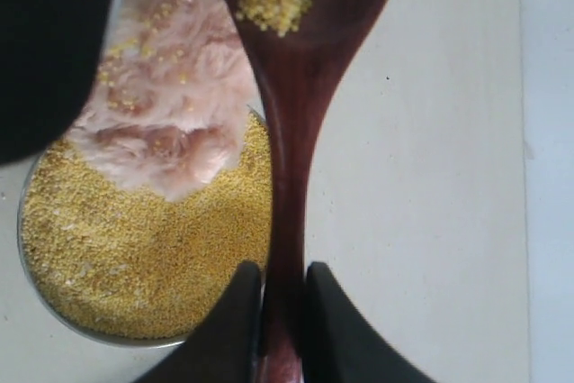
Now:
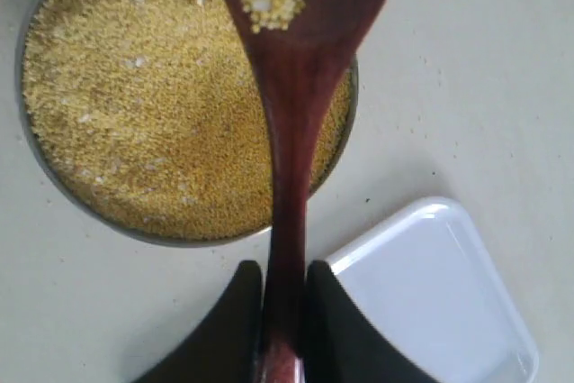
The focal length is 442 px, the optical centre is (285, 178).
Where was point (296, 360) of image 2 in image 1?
moved
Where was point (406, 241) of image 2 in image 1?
hidden
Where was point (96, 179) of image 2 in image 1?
[66, 282]
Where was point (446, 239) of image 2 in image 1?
hidden
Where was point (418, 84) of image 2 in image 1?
[312, 210]
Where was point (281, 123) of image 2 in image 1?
moved
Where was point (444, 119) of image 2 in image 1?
[325, 238]
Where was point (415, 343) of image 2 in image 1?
out of view
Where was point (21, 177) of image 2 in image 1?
out of view
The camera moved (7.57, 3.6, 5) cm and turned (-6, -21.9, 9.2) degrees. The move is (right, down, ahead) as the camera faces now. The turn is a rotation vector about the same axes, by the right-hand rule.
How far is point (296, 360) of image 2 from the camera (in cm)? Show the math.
Same point in image 1: it moved, so can't triangulate
Depth by eye ≈ 10.1 cm
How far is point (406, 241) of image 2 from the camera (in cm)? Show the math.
Same point in image 1: hidden, so can't triangulate
Depth by eye ≈ 31.5 cm
